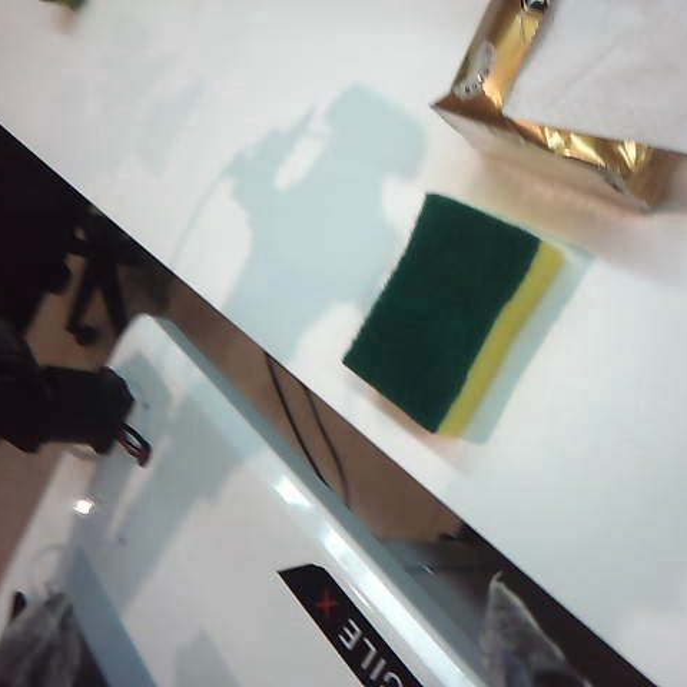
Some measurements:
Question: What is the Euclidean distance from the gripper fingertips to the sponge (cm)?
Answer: 22.8 cm, roughly.

